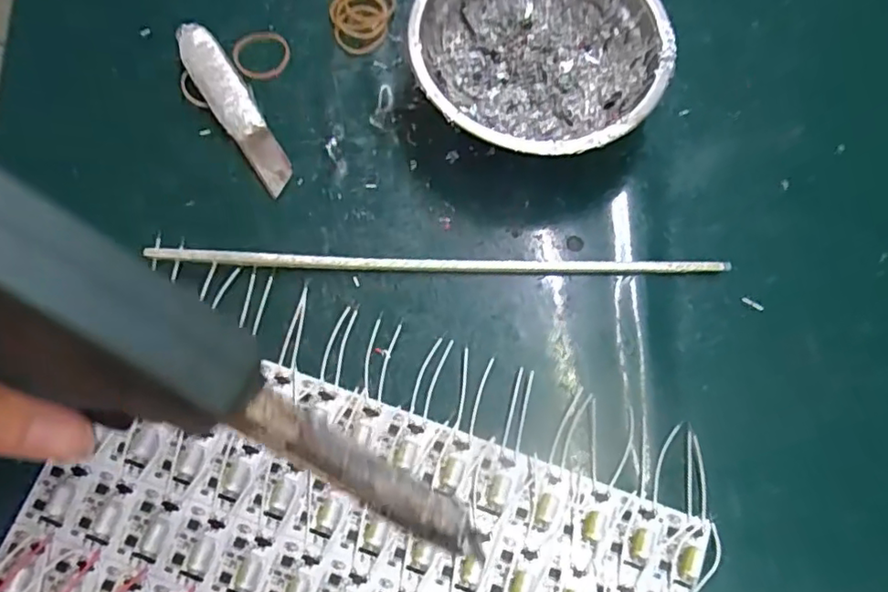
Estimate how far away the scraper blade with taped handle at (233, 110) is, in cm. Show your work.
Edge pixels: (180, 25), (285, 187)
Actual size ≈ 10.3 cm
Apparent size = sqrt((285 - 180)^2 + (187 - 25)^2) = 193 px
Focal length ≈ 600 px
Distance = focal length * actual size / apparent size = 600 * 10.3 / 193 = 32.0 cm
